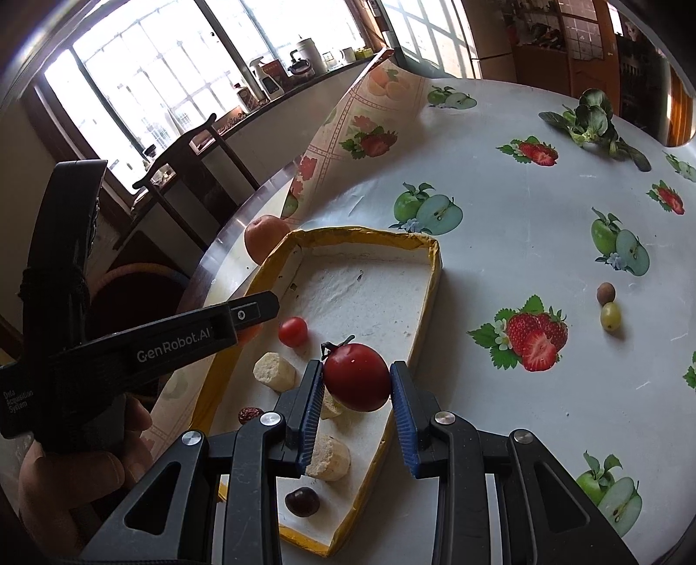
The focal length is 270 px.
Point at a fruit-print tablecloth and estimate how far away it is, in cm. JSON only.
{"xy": [500, 270], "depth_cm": 24.3}
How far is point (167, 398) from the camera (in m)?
0.247
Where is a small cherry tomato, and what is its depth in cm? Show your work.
Location: (292, 330)
Endpoints: (290, 317), (295, 348)
Size in pixels = √((295 − 290)² + (348 − 317)²) = 31 px
Actual size ≈ 3.2 cm
Distance = focal length × actual size / size in pixels = 270 × 3.2 / 31 = 27.9 cm
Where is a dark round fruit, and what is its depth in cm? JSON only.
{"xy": [301, 502], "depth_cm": 16.4}
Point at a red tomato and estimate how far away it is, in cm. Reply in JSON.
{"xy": [357, 377], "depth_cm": 10.8}
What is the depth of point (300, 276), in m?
0.333
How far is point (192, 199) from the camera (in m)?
0.952
